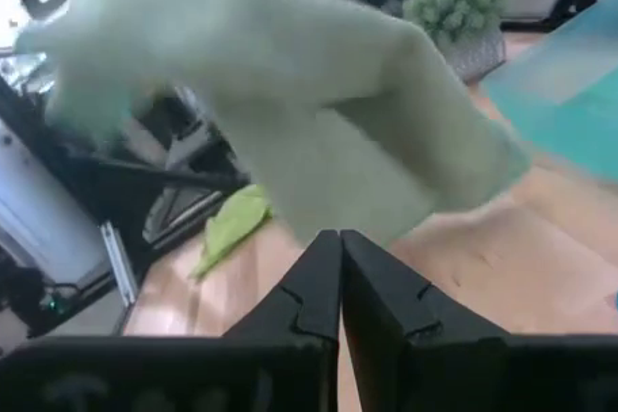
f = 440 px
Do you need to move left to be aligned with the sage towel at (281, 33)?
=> Yep
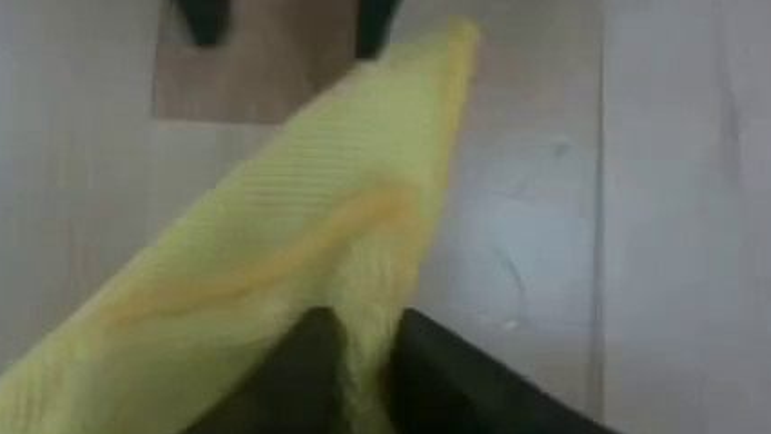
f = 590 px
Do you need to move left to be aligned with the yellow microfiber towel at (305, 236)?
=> Yep
